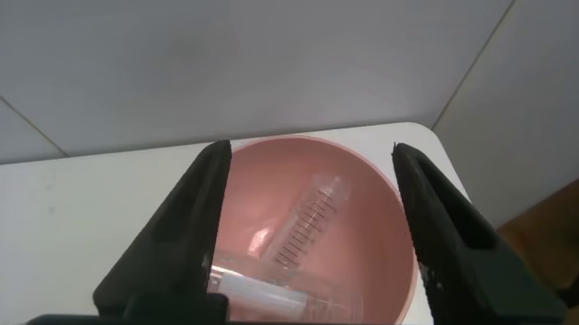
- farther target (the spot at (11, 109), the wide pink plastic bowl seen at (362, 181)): the spot at (11, 109)
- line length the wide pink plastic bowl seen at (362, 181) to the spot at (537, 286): 14.7cm
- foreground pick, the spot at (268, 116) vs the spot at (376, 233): the spot at (376, 233)
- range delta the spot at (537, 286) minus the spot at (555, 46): -20.4cm
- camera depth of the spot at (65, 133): 27.5cm
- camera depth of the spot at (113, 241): 25.0cm
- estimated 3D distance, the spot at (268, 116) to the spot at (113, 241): 17.8cm
